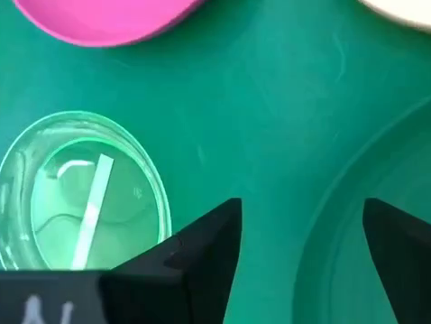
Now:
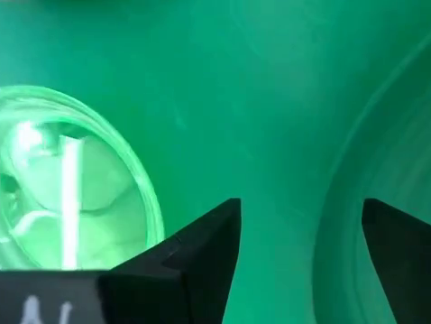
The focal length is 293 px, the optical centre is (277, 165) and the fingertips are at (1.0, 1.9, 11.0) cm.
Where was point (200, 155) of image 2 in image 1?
[214, 186]
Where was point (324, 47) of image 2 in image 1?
[324, 114]
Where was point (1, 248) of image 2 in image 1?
[21, 246]
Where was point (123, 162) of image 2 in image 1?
[148, 182]
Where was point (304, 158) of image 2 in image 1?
[300, 199]
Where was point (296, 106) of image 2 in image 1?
[299, 156]
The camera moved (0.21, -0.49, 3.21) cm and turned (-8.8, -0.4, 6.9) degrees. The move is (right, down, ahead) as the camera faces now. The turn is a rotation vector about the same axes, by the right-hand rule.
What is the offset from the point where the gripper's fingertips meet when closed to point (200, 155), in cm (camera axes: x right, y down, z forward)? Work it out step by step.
Same point in image 1: (214, 186)
Lens distortion: small
Without the rotation = (214, 186) rotated by (8.8, 0.4, -6.9) degrees = (216, 148)
Shift in x = 216 − 200 = 16 px
Pixels from centre = 216 − 277 = -61 px
Depth = (focal length × move right − pixels from centre × move ahead) / shift = (293 × 0.21 − (-61) × 3.21) / 16 = (61.53 − (-195.81)) / 16 = 257.34 / 16 = 16.1 cm
Right of the camera = (x − centre x) × depth / focal length = (200 − 277) × 16.1 / 293 = -4.2 cm
Down from the camera = (y − centre y) × depth / focal length = (155 − 165) × 16.1 / 293 = -0.5 cm
Offset = (right, down, depth) − fingertips = (-4.2, -0.5, 16.1) − (1.0, 1.9, 11.0) = (-5.2, -2.4, 5.1) cm
Between the fingers? no
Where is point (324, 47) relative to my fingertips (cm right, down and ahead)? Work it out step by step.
Same point in image 1: (324, 114)
Lens distortion: small, but there's too little parallax to triangulate reliably
Depth ≈ 13.2 cm
Right of the camera = (x − centre x) × depth / focal length = (324 − 277) × 13.2 / 293 = 2.1 cm
Down from the camera = (y − centre y) × depth / focal length = (47 − 165) × 13.2 / 293 = -5.3 cm
Offset = (right, down, depth) − fingertips = (2.1, -5.3, 13.2) − (1.0, 1.9, 11.0) = (1.1, -7.2, 2.2) cm
Between the fingers? no
